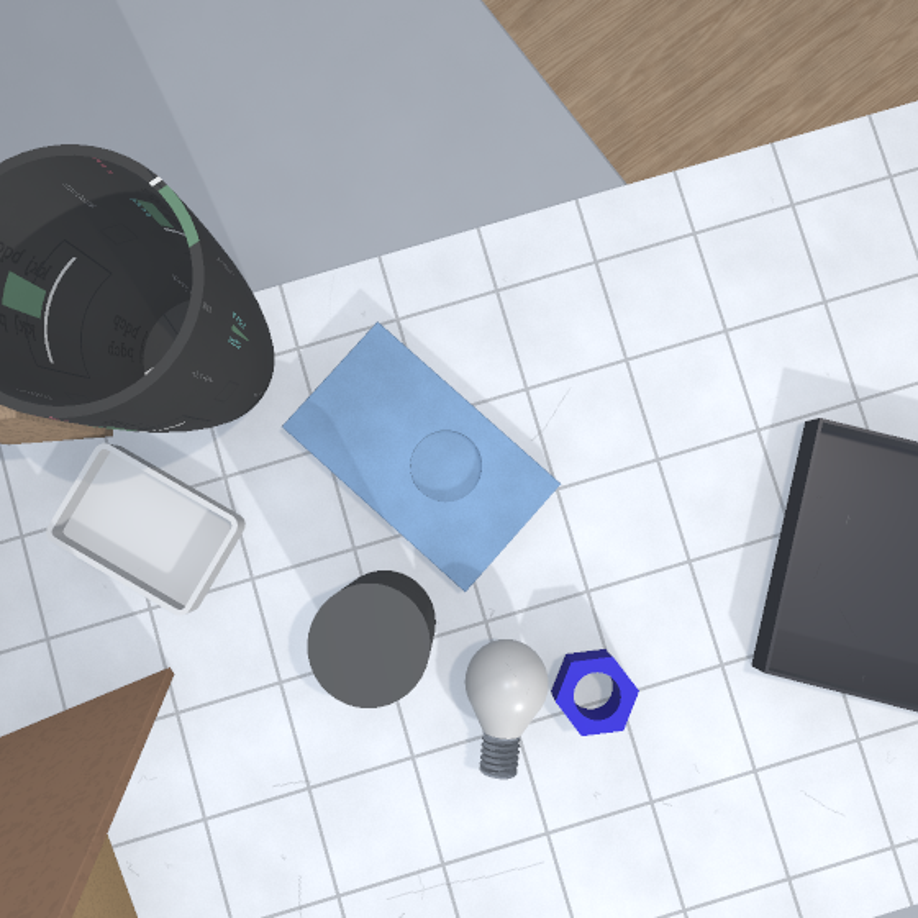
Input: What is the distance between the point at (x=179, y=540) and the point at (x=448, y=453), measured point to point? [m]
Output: 0.132
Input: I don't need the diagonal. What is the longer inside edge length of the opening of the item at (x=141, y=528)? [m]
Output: 0.070
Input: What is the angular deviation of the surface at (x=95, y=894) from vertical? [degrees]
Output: 0
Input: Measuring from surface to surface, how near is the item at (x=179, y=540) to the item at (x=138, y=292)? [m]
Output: 0.021
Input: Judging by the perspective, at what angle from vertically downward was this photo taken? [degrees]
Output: 4
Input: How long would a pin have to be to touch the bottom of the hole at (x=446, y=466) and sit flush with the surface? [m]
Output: 0.003
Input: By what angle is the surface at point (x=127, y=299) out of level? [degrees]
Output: 81
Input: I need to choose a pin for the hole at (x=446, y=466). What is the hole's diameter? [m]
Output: 0.033
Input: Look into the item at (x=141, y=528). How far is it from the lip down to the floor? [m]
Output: 0.009
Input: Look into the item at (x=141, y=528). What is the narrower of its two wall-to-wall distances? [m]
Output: 0.046
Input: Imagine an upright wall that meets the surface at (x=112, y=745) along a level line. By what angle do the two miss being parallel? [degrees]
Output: 23
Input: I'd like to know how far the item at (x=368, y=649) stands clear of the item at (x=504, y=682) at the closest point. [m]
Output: 0.018
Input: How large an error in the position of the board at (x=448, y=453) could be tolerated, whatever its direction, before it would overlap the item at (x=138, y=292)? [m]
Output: 0.016
